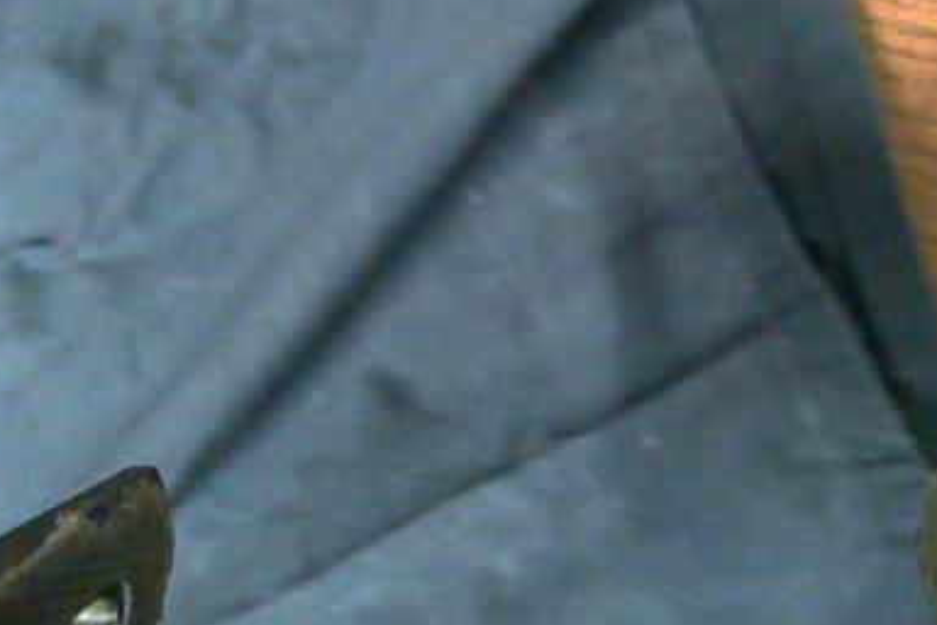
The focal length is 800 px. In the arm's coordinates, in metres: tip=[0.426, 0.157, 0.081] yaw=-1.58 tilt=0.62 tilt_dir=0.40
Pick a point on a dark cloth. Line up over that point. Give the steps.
Dark cloth: pixel (333, 181)
Spot straight below the gripper: (649, 446)
Gap right in the picture ≈ -0.085 m
Gap up in the picture ≈ 0.065 m
Picture right, in the arm's axes = (cos(yaw), sin(yaw)) = (cos(-1.58), sin(-1.58)) = (-0.009, -1.000)
Picture up, in the arm's axes = (-sin(yaw), cos(yaw)) = (1.000, -0.009)
Move = gap right · picture right + gap up · picture up = -0.085 · (-0.009, -1.000) + 0.065 · (1.000, -0.009) = (0.066, 0.084) m
New position = tip + move = (0.426, 0.157) + (0.066, 0.084) = (0.492, 0.241) m
Distance to move = √(0.066² + 0.084²) = 0.107 m
Lined up before the move (within 0.02 m)? 0.107 ≥ 0.02, so no
